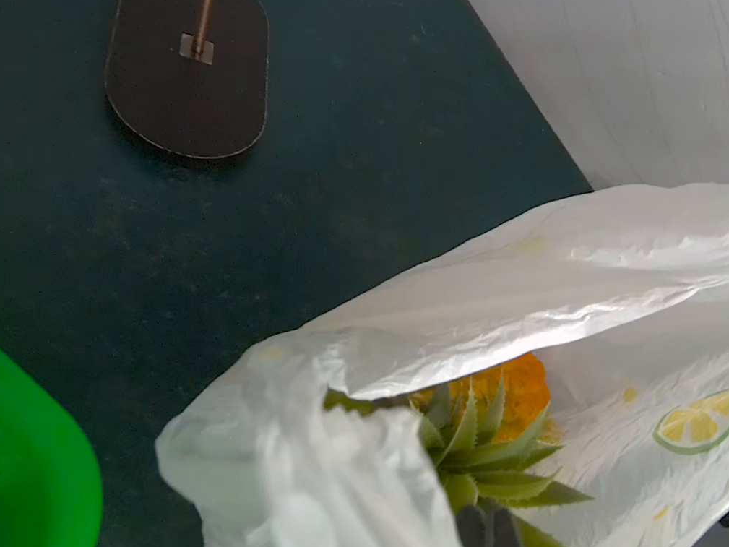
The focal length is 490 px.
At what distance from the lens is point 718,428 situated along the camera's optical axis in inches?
8.91

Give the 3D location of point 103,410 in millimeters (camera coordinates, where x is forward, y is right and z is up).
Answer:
(364, -160, -82)

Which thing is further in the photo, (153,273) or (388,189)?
(388,189)

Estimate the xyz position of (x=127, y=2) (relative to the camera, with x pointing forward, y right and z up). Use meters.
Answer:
(0.468, -0.192, 0.216)

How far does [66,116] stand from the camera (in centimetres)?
42.9

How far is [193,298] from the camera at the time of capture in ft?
1.34

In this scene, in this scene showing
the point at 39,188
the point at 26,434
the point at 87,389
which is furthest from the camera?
the point at 39,188

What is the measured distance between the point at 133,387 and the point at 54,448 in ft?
0.35

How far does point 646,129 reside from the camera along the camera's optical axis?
63.6 cm

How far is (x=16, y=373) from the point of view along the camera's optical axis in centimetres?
27.2

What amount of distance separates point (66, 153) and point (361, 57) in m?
0.31

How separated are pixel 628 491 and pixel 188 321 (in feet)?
1.06

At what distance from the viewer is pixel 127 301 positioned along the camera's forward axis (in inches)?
15.45

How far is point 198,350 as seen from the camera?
0.40 meters

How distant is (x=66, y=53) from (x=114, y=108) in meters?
0.07

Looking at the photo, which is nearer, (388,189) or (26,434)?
(26,434)

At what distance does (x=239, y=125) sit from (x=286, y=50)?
0.415ft

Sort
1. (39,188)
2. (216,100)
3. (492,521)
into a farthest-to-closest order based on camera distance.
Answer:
(216,100) > (39,188) > (492,521)

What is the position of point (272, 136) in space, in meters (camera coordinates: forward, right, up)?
(0.490, -0.081, 0.121)

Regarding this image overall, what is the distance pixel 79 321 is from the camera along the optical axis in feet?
1.24

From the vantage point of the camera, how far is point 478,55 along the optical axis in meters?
0.68

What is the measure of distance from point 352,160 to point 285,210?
0.09 meters
